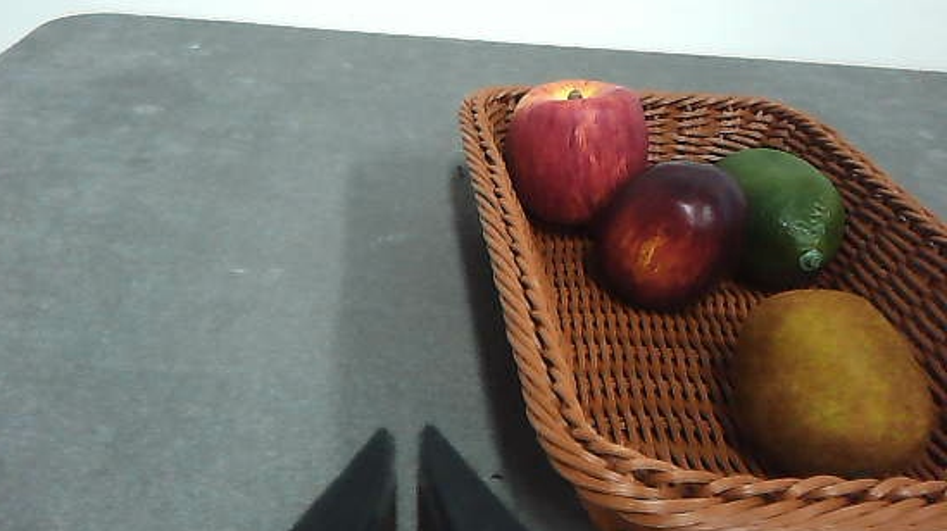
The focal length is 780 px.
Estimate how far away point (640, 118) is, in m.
0.38
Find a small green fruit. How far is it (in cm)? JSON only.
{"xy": [783, 214], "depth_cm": 34.3}
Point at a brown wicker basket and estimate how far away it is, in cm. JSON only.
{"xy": [602, 452], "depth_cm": 20.2}
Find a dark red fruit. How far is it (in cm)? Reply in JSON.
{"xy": [670, 233], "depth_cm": 32.1}
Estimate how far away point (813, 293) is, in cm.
27.8
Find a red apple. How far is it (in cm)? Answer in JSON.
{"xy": [576, 150], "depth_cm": 36.5}
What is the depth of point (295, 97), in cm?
56.0
